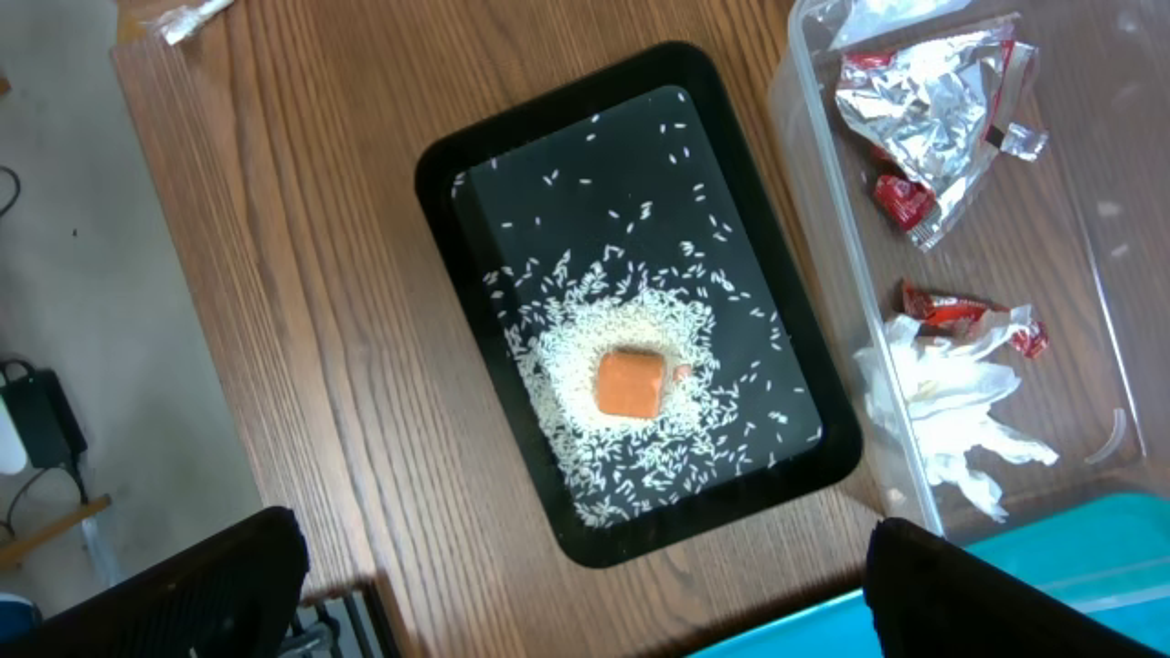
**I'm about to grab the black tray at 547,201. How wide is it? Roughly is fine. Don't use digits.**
Two hundred two millimetres.

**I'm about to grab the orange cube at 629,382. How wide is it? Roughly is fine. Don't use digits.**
Forty millimetres.

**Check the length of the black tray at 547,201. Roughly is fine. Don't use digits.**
Two hundred ninety-two millimetres.

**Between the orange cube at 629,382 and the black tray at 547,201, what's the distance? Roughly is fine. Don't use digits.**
One hundred twenty-seven millimetres.

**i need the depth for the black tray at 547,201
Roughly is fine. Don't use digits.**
Three hundred eighty millimetres.

